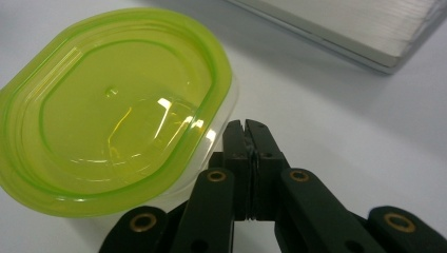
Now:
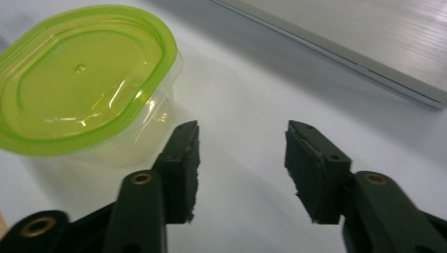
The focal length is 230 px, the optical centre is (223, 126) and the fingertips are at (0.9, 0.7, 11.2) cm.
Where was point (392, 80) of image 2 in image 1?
[344, 48]
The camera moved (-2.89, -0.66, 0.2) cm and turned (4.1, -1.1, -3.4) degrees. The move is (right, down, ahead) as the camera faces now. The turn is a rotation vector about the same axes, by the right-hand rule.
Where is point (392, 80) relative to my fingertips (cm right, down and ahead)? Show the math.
Same point in image 1: (344, 48)
Lens distortion: small
Corrected for the turn = (344, 48) rotated by (-4.1, 1.1, 3.4) degrees = (351, 73)
Disparity in x = 351 - 392 = -41 px
Pixels from centre = 351 - 223 = 128 px
Depth = (focal length * move right - pixels from centre * move ahead) / disparity = (230 * (-2.89) - 128 * 0.2) / (-41) = (-664.7 - 25.6) / (-41) = -690.3 / (-41) = 16.8 cm
Right of the camera ~ 12.5 cm
Down from the camera ~ -3.4 cm
Offset = (right, down, depth) - fingertips = (12.5, -3.4, 16.8) - (0.9, 0.7, 11.2) = (11.6, -4.1, 5.6) cm
Between the fingers? no
